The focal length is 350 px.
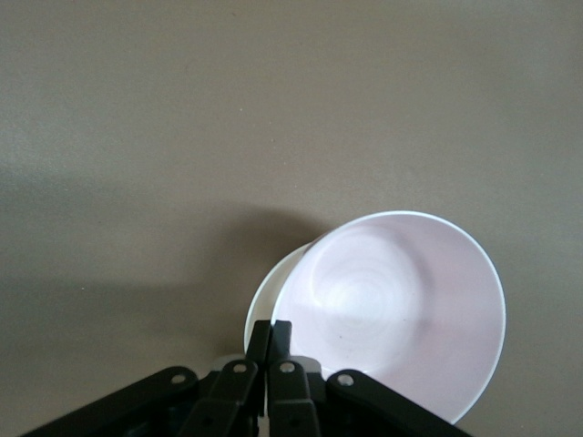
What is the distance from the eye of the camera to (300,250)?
0.238 m

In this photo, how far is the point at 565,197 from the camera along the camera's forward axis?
11.79 inches

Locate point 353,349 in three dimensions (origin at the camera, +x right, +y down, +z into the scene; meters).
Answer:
(0.036, 0.077, 0.213)

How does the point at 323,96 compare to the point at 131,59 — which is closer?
the point at 131,59

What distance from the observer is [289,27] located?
237mm

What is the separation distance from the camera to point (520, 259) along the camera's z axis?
291 millimetres

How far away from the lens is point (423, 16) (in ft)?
0.853

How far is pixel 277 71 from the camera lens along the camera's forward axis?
23.6cm

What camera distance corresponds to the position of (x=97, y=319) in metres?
0.217

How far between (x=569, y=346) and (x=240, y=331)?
28.9cm

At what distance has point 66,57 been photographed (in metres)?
0.207

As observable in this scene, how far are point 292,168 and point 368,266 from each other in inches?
3.28

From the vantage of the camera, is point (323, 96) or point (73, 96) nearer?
point (73, 96)

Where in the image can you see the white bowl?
[266, 295]

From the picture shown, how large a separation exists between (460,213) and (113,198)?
9.77 inches

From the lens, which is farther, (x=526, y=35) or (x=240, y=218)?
(x=526, y=35)

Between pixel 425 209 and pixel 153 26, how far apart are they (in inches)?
8.80

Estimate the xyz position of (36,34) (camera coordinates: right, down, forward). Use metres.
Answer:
(-0.149, -0.109, 0.203)
